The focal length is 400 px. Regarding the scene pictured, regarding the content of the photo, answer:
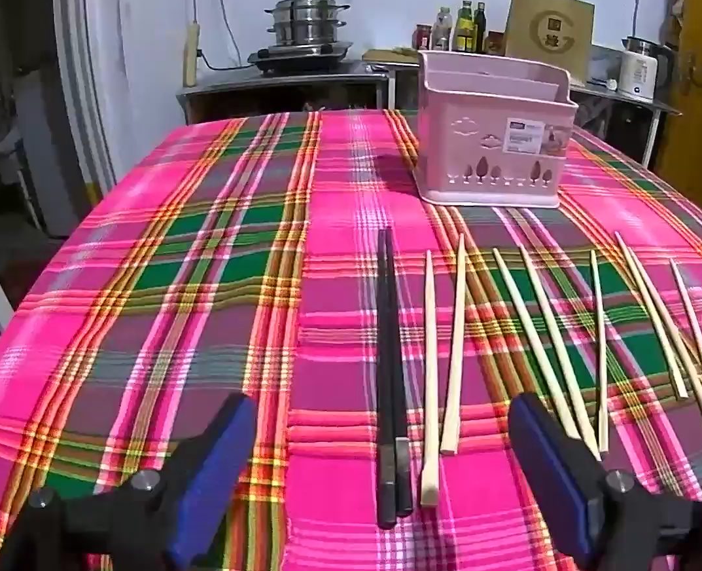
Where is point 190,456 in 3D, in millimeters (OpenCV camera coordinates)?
(-38, 39, 82)

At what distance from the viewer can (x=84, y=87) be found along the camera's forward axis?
0.916 metres

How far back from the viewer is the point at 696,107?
1.044 m

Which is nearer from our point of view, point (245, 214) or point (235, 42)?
point (245, 214)

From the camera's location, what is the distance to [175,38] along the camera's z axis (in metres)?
1.092

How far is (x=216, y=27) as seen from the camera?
1334mm

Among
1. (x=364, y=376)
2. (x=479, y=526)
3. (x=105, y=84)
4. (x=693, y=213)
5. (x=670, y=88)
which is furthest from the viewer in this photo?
(x=670, y=88)

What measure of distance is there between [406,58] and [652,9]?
1.296m

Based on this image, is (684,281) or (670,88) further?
(670,88)

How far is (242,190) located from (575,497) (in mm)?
409

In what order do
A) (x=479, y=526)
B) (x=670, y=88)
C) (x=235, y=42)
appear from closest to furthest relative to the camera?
(x=479, y=526) < (x=670, y=88) < (x=235, y=42)

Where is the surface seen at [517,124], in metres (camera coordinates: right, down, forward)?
(0.148, -0.146, 0.320)

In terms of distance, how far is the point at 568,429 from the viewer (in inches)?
6.77

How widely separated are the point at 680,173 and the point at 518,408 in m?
1.808

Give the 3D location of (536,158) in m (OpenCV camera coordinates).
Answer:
(0.174, -0.122, 0.340)

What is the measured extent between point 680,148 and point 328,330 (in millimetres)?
1733

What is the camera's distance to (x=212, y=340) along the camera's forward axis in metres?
0.238

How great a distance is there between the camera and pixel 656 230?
333 mm

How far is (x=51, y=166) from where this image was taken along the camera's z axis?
139.0 cm

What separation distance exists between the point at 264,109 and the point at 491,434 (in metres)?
1.471

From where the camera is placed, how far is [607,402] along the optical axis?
0.185 m

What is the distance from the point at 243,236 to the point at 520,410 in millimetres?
279
